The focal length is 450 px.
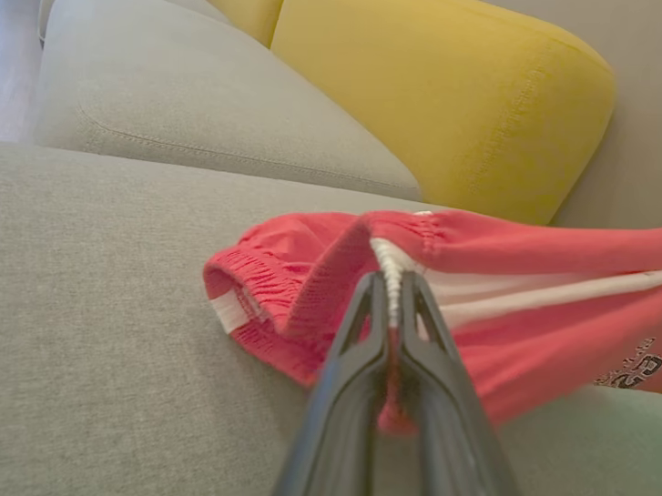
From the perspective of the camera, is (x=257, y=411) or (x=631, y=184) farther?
(x=631, y=184)

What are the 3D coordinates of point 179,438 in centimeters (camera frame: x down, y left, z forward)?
(7.5, 5.9, 18.1)

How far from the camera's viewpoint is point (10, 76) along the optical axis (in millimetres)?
1445

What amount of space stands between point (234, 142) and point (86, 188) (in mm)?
313

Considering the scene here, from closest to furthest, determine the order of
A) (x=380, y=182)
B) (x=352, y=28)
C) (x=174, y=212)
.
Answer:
(x=174, y=212) < (x=380, y=182) < (x=352, y=28)

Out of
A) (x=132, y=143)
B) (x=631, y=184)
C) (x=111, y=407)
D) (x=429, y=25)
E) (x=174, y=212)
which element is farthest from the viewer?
(x=429, y=25)

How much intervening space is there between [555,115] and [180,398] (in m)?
0.775

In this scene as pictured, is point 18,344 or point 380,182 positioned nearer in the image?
point 18,344

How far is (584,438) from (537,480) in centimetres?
6.8

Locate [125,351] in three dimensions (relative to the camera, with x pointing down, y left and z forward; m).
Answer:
(0.046, 0.089, 0.205)

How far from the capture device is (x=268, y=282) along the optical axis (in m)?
0.195

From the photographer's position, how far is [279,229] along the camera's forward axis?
0.227m

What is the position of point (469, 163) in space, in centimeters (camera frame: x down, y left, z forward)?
(-15.5, -25.2, 78.8)

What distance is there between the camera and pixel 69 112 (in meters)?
0.562

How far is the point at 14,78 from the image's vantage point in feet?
4.736

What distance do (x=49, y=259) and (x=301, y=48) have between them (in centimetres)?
130.1

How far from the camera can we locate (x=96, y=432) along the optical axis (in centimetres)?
17.2

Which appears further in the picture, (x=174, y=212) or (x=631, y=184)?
(x=631, y=184)

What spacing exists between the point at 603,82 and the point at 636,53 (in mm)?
151

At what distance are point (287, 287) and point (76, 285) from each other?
4.38 inches

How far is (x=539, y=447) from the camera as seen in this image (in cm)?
24.6

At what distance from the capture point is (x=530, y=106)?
72.4 centimetres

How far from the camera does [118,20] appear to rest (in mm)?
909
